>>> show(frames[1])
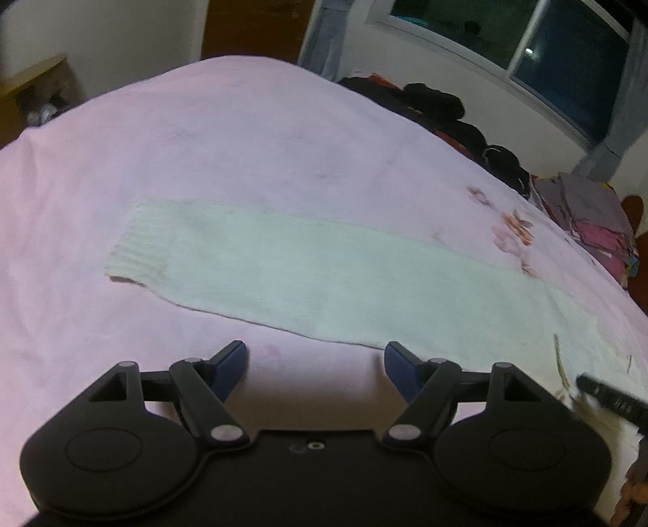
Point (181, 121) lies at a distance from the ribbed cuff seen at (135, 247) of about 6.5 inches.
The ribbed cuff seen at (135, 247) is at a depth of 6.6 inches.
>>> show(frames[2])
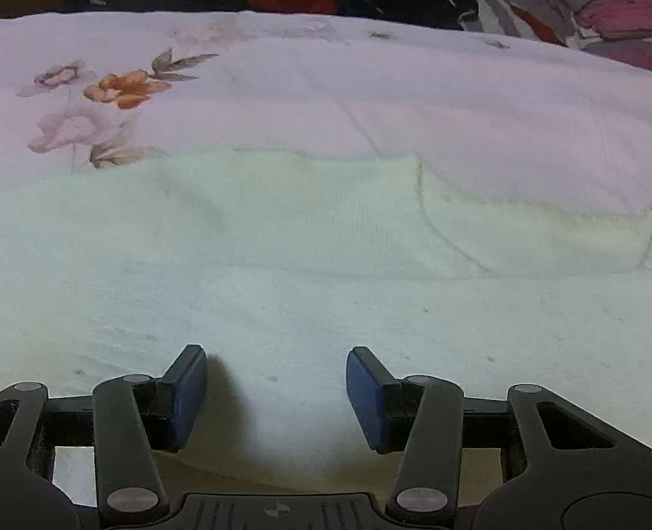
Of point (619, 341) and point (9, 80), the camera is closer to point (619, 341).
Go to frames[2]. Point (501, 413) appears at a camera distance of 3.6 inches.
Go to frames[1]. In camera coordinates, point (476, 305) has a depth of 9.5 inches.
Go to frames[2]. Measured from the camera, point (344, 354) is 7.1 inches away.
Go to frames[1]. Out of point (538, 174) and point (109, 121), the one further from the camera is point (538, 174).
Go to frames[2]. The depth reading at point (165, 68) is 12.6 inches.
